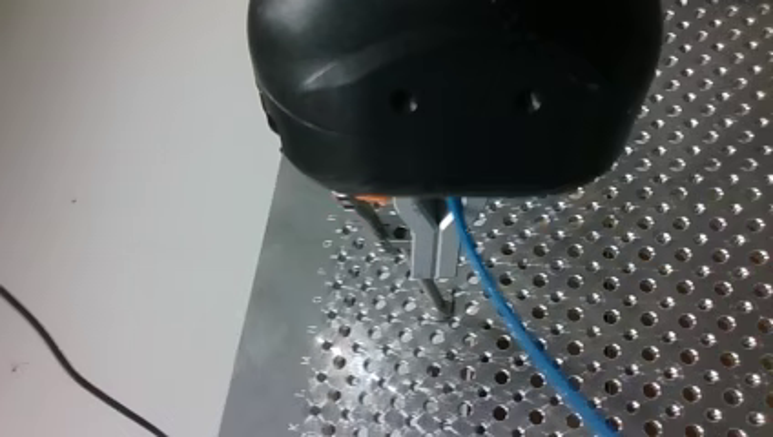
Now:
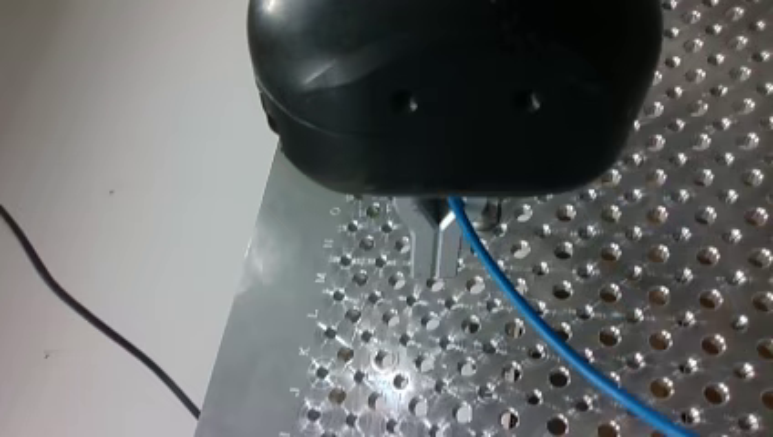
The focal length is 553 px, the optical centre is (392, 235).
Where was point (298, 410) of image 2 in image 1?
out of view
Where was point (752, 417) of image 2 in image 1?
out of view
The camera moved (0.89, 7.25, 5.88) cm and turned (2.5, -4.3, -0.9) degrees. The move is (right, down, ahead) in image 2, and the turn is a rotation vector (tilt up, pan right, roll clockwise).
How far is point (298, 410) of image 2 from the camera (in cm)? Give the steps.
In image 1: out of view, so can't triangulate
Estimated depth ≈ 27.0 cm
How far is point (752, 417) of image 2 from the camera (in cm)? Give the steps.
In image 1: out of view, so can't triangulate
Estimated depth ≈ 21.8 cm
